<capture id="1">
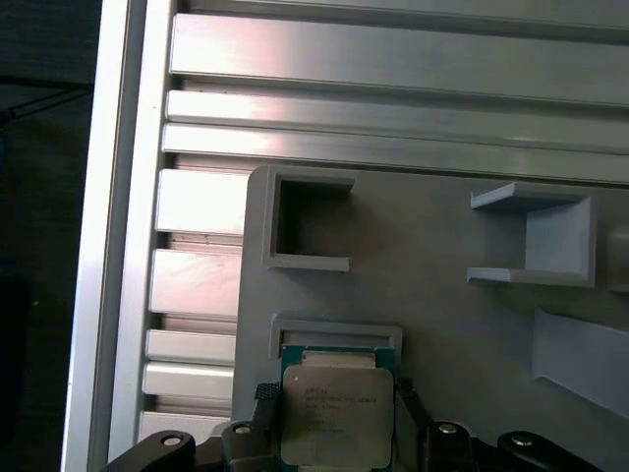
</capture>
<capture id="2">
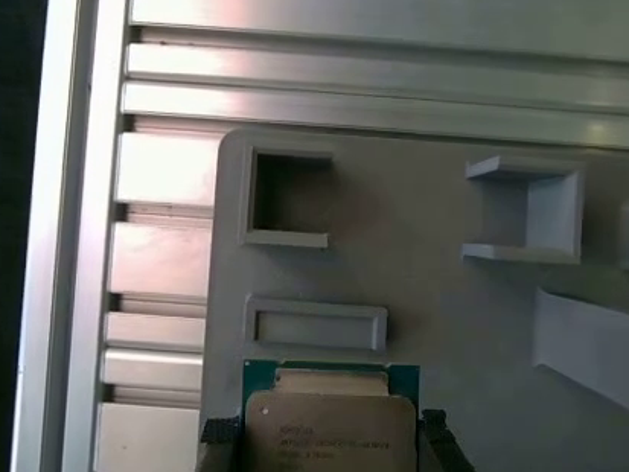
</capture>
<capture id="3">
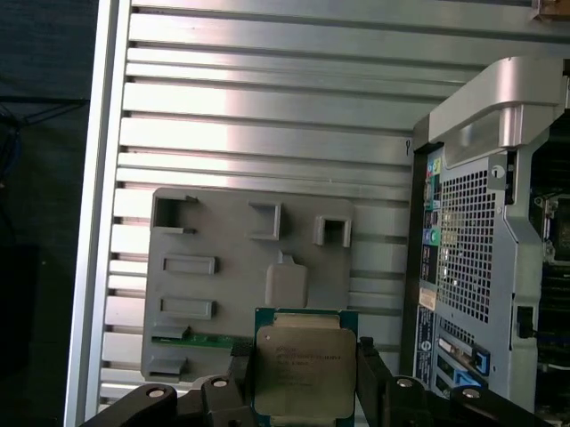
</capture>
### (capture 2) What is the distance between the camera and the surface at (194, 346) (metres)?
0.268 meters.

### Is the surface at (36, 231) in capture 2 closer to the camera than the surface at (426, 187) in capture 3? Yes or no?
Yes.

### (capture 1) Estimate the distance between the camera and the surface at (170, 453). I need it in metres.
0.097 meters.

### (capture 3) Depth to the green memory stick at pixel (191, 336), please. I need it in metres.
0.371 meters.

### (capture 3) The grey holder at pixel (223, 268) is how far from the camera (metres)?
0.382 meters.

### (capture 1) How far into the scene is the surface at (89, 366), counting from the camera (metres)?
0.190 meters.

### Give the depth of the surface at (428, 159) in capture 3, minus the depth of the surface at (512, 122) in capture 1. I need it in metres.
0.175 meters.

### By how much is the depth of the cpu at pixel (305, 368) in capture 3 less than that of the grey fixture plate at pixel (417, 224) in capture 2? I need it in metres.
0.113 meters.

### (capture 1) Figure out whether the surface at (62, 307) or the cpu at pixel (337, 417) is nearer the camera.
The cpu at pixel (337, 417).

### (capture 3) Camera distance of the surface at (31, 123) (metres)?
1.146 meters.

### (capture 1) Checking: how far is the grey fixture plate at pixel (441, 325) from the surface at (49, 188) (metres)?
1.178 meters.

